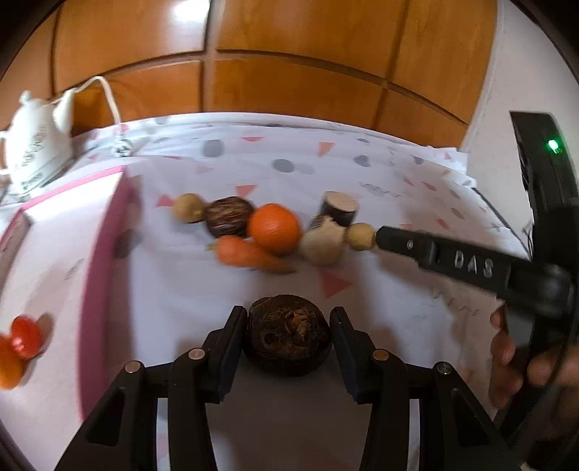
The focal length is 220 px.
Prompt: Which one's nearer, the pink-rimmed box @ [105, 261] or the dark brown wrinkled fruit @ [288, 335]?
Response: the dark brown wrinkled fruit

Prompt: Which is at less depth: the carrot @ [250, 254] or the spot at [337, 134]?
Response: the carrot @ [250, 254]

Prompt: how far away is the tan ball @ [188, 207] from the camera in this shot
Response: 0.167m

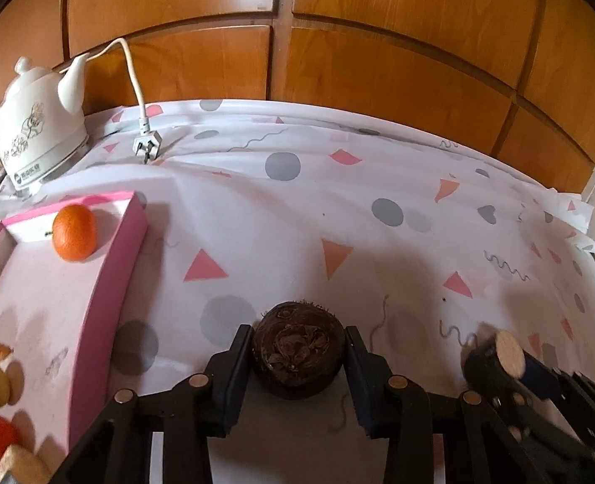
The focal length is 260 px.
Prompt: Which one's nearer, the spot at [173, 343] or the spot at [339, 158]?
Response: the spot at [173, 343]

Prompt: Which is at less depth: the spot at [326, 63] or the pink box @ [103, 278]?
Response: the pink box @ [103, 278]

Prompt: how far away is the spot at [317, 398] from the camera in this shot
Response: 0.103m

